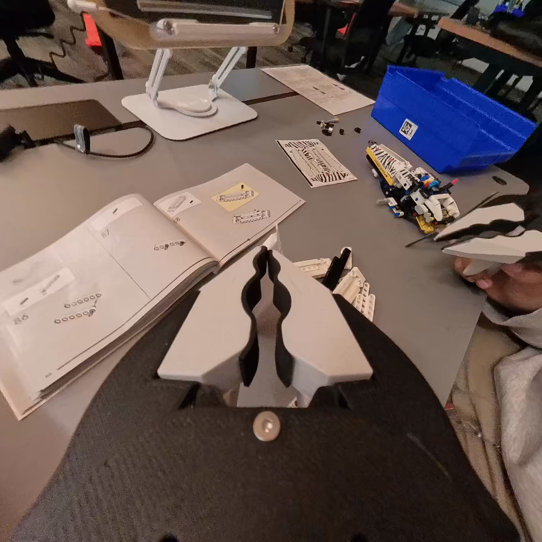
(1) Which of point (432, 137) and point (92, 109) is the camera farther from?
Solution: Point (432, 137).
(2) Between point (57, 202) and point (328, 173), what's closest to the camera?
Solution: Point (57, 202).
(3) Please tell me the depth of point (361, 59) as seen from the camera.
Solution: Approximately 212.1 centimetres.
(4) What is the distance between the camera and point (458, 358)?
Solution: Approximately 25.9 centimetres.
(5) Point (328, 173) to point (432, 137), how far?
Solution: Approximately 27.7 centimetres.
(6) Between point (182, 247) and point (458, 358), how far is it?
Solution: Approximately 32.9 centimetres.
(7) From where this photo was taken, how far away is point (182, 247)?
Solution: Approximately 23.3 centimetres.
